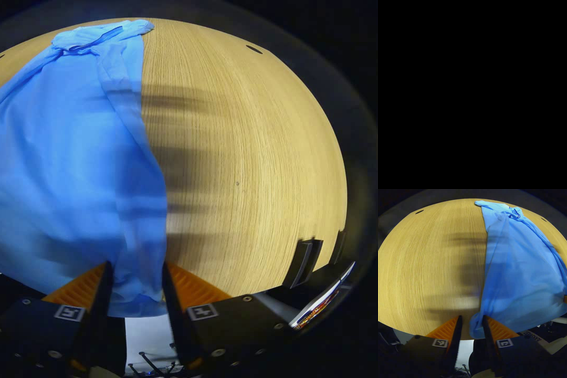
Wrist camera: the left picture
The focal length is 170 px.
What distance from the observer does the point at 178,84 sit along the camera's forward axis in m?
0.162

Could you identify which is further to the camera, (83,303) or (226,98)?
(226,98)

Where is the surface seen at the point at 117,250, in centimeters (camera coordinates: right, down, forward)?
(-5.4, 5.7, 11.8)

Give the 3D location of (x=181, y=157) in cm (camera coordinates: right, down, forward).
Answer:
(-0.6, -3.1, 14.6)

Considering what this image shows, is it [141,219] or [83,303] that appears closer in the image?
[83,303]

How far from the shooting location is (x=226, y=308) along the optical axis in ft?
0.214

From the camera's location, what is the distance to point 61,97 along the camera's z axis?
11.4 cm

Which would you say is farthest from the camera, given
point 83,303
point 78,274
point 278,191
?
point 278,191

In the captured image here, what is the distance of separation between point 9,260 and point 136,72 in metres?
0.279

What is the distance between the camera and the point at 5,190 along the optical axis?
0.086m

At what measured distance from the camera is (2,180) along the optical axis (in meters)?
0.084

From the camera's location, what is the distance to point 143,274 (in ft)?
0.390

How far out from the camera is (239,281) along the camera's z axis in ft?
0.483

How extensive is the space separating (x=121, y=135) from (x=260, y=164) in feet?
0.469

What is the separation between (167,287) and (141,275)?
0.027 m

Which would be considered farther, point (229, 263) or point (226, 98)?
point (226, 98)

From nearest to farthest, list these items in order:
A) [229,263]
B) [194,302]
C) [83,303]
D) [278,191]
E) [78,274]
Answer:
[83,303] < [194,302] < [78,274] < [229,263] < [278,191]

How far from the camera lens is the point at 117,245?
11.8 centimetres

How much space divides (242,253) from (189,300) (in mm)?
85

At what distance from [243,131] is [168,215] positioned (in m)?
0.129

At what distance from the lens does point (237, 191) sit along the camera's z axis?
0.510 ft

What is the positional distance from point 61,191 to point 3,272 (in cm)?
13.5

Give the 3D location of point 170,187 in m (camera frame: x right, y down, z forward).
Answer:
(-0.016, -0.002, 0.139)
